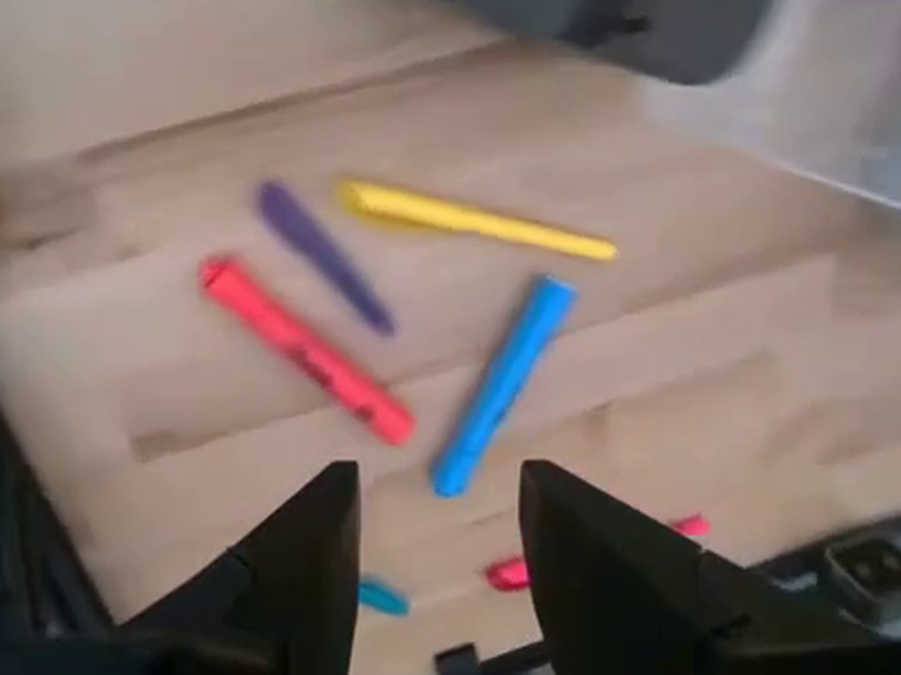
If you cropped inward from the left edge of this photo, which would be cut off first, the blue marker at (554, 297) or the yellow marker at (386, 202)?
The yellow marker.
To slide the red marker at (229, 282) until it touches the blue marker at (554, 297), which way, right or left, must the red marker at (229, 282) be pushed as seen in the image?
Right.
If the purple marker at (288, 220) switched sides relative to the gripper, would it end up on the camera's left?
No.
